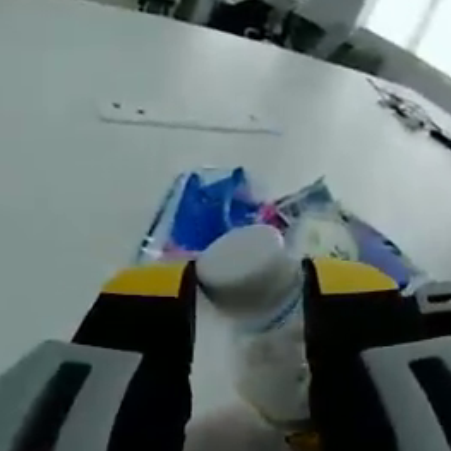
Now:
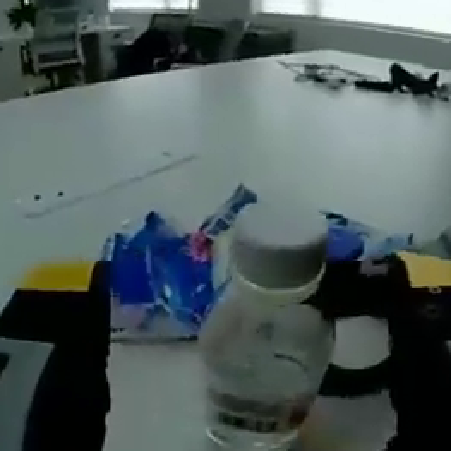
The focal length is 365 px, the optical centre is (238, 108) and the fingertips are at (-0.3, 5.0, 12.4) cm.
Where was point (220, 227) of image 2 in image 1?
[292, 210]
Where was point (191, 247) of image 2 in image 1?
[260, 218]
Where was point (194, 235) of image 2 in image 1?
[266, 207]
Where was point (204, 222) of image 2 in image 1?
[280, 198]
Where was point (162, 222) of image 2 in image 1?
[244, 180]
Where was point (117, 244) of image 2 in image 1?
[190, 183]
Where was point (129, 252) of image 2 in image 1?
[202, 196]
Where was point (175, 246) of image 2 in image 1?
[245, 209]
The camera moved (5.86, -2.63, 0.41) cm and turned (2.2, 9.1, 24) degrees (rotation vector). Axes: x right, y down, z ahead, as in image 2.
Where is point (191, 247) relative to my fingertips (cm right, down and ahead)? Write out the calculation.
Match in image 1: (260, 218)
Lens distortion: too large to triangulate
Estimated depth: about 34.5 cm
Right of the camera: about -4.8 cm
Down from the camera: about 14.0 cm
From the fingertips = (right, down, depth) - fingertips = (-4.8, 14.0, 34.5) - (-0.3, 5.0, 12.4) = (-4.5, 9.0, 22.1) cm
Between the fingers? no
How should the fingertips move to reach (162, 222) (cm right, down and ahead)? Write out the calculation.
Match in image 1: (244, 180)
Lens distortion: too large to triangulate
Estimated depth: about 34.5 cm
Right of the camera: about -7.6 cm
Down from the camera: about 11.3 cm
From the fingertips = (right, down, depth) - fingertips = (-7.6, 11.3, 34.5) - (-0.3, 5.0, 12.4) = (-7.3, 6.3, 22.1) cm
Between the fingers? no
